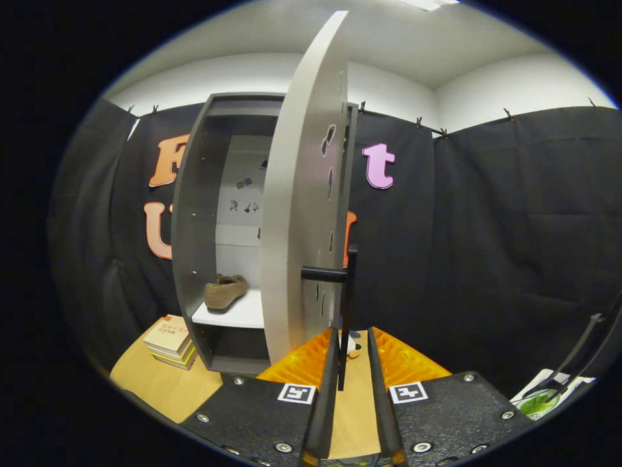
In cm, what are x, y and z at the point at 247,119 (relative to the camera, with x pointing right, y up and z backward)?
(-18.8, 34.8, -47.9)

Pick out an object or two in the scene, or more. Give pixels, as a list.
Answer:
- handle [346, 305]

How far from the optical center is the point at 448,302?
2.818 ft

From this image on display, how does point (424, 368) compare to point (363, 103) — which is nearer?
point (424, 368)

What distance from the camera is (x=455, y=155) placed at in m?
0.902

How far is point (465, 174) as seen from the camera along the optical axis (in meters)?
0.844

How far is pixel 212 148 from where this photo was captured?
1.661 feet

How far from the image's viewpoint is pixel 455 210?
35.43 inches

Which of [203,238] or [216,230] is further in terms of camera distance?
[216,230]

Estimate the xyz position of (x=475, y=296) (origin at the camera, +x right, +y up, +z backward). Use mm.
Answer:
(744, -332, -719)

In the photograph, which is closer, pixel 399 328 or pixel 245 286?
pixel 245 286

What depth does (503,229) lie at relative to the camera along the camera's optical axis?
631 mm

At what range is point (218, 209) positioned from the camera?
2.198 feet

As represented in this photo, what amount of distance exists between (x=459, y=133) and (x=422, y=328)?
1.330 metres

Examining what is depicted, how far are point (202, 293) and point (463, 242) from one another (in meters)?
1.095

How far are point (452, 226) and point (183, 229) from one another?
3.668 feet

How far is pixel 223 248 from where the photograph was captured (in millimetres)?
676

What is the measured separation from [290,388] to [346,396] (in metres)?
0.621
